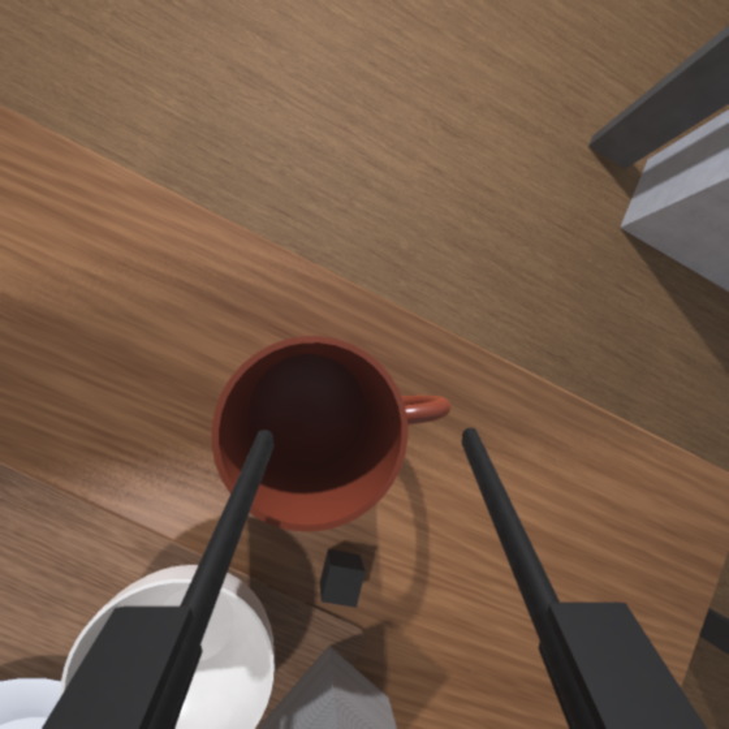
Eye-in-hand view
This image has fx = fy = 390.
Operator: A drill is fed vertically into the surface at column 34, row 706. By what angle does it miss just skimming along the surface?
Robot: about 67 degrees
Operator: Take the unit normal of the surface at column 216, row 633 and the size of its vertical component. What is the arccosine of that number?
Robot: about 0 degrees
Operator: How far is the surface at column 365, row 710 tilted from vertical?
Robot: about 0 degrees
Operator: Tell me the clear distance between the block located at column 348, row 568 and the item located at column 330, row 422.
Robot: about 6 centimeters
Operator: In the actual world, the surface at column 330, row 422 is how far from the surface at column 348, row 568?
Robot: about 10 centimeters
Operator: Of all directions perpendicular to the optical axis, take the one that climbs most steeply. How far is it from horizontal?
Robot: about 10 degrees
